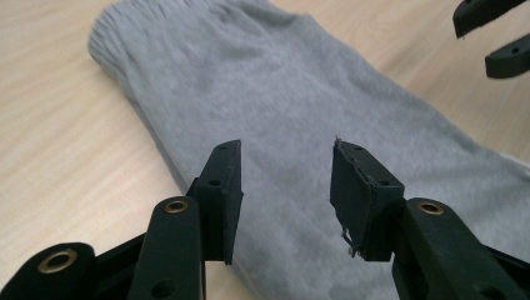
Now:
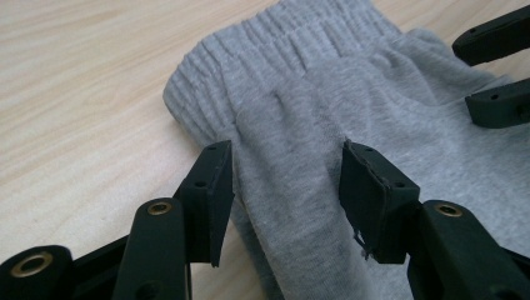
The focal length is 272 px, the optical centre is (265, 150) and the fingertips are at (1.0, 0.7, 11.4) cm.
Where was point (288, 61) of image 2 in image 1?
[154, 14]
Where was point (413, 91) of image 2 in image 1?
[244, 27]
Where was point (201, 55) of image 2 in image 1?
[105, 18]
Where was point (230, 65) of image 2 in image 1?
[121, 20]
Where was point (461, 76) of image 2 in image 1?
[278, 17]
